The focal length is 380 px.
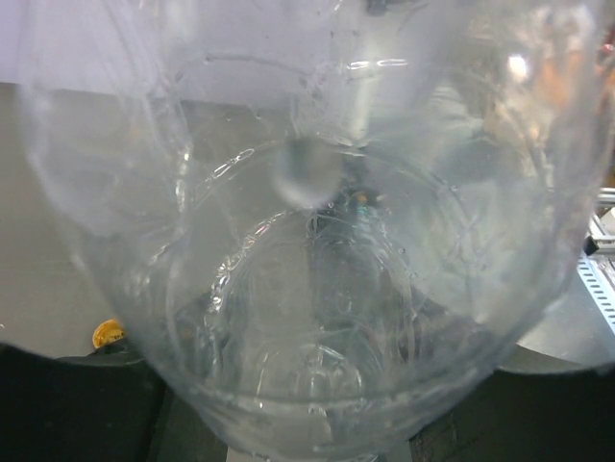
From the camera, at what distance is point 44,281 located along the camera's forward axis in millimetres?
473

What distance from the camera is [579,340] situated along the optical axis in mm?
552

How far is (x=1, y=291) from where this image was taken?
456mm

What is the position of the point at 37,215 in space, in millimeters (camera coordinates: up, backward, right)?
(24, -530, -392)

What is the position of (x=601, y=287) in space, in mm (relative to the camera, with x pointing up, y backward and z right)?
(-94, -627, 488)

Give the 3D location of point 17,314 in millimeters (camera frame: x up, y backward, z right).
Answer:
(-99, -444, -352)

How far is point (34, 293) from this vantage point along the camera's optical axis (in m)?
0.46

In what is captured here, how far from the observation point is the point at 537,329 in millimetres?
554

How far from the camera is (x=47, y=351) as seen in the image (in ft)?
1.40

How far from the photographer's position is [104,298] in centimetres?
47.1

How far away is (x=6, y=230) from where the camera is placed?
1.664 feet

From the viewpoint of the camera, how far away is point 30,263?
1.589 feet
